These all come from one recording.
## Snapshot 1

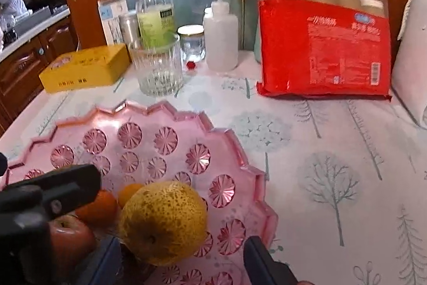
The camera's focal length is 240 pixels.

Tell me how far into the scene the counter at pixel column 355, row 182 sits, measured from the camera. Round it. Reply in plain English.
The estimated depth of the counter at pixel column 355, row 182 from the camera is 24 cm.

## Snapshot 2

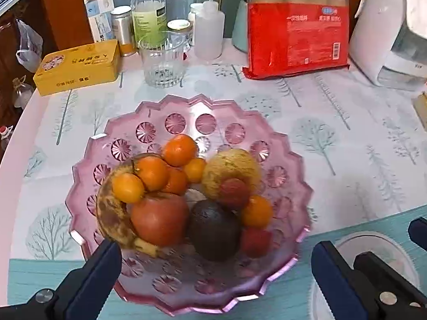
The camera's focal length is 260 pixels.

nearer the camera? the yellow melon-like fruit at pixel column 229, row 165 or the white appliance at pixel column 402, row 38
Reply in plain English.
In this photo, of the yellow melon-like fruit at pixel column 229, row 165 and the white appliance at pixel column 402, row 38, the one closer to the camera is the yellow melon-like fruit.

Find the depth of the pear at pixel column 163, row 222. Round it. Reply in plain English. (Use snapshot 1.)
The pear at pixel column 163, row 222 sits 16 cm from the camera.

